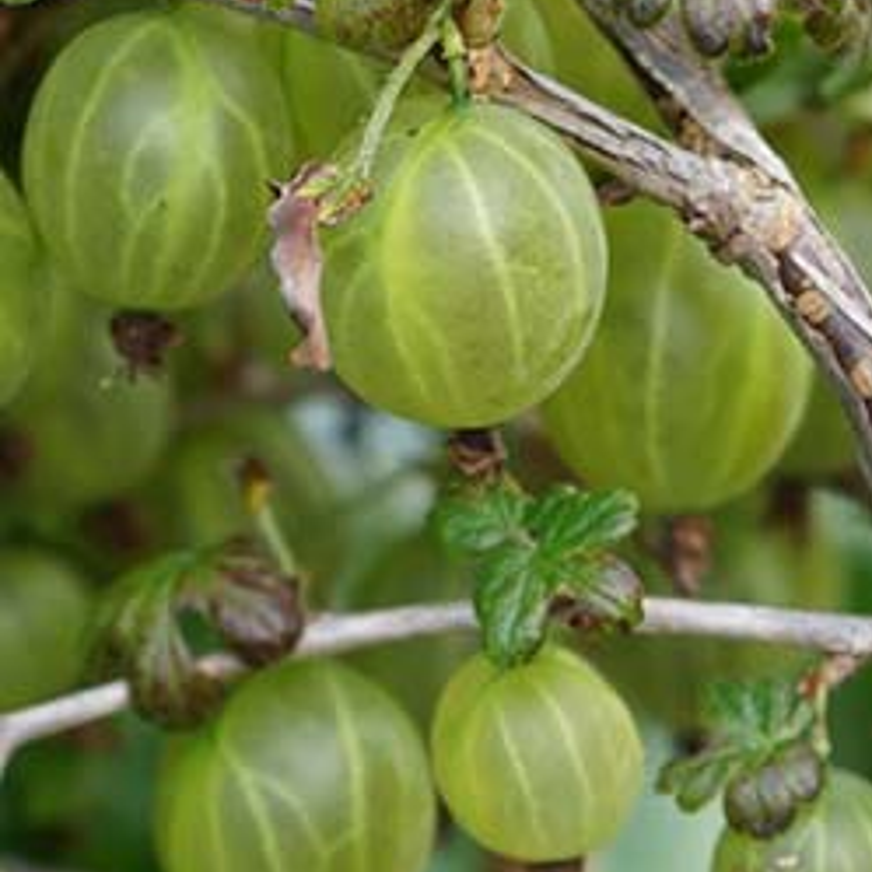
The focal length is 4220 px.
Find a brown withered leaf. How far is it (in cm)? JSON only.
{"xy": [306, 250], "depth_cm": 25.3}
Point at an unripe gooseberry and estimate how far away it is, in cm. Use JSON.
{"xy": [467, 271], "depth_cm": 26.6}
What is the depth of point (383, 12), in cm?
26.2
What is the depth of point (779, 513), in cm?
36.8
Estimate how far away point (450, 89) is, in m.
0.269
